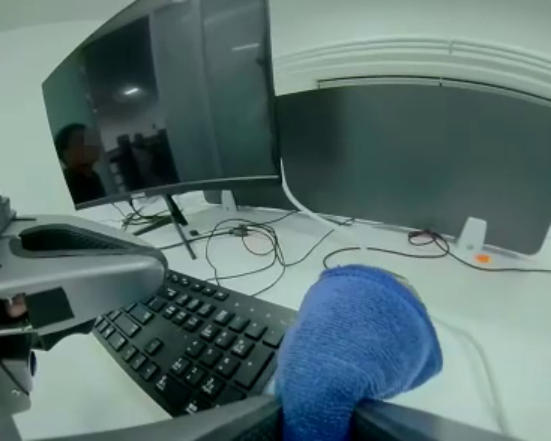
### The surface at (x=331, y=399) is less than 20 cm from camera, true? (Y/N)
Y

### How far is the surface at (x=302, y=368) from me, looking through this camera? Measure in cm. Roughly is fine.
The depth is 7 cm.

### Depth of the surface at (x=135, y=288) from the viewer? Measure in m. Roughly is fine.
Close to 0.11 m.

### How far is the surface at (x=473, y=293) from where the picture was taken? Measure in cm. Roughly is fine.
Looks like 21 cm.

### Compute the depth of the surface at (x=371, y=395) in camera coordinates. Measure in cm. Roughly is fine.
About 6 cm from the camera.

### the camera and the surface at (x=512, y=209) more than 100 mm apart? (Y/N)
Y

